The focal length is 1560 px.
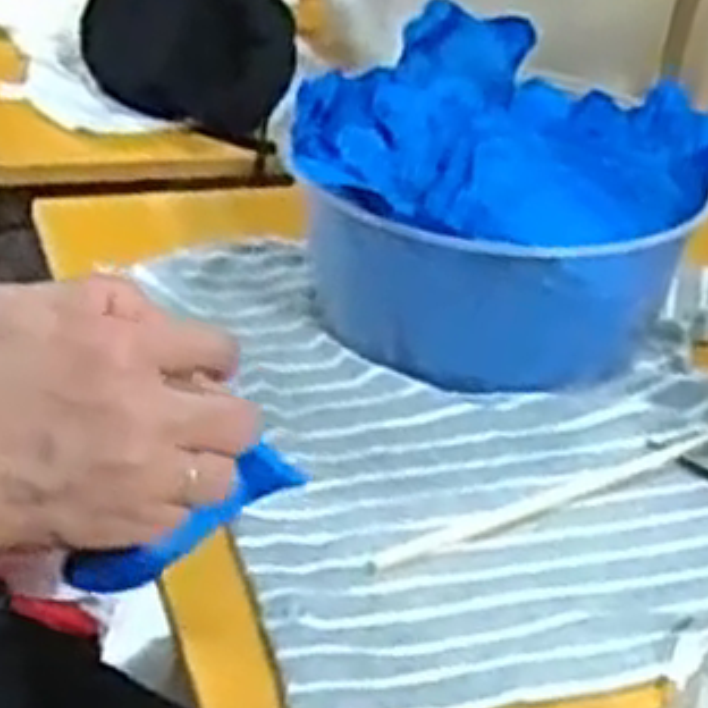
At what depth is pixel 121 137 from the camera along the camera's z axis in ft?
4.213

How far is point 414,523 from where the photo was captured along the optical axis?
0.718 m

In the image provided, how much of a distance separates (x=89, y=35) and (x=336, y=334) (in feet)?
1.956

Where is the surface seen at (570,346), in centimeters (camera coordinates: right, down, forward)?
(11.6, -0.4, 83.2)

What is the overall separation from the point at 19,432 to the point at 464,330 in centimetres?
32.7

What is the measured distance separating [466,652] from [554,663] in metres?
0.037

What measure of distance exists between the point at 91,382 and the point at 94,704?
0.332 m

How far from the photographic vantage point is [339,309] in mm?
854

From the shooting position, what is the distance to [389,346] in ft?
2.752

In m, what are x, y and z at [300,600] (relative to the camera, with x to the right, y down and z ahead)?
(-0.023, 0.104, 0.658)

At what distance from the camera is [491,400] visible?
0.821m

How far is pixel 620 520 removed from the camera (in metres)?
0.735

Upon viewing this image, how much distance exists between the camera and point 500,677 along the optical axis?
62.9 centimetres

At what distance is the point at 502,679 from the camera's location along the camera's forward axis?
62.8cm

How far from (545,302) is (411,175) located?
0.464 ft

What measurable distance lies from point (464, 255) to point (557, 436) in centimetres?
10.8

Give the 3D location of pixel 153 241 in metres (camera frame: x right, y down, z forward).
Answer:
(-0.122, -0.068, 0.978)

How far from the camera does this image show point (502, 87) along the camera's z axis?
39.51 inches
